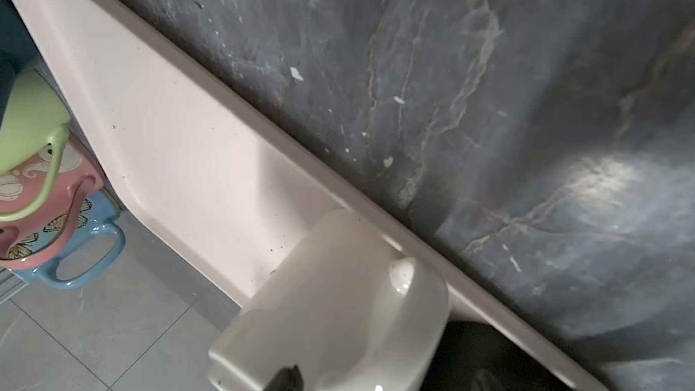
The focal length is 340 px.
Sideways move to line up with the white mug at column 331, row 308, please.
left: 18 millimeters

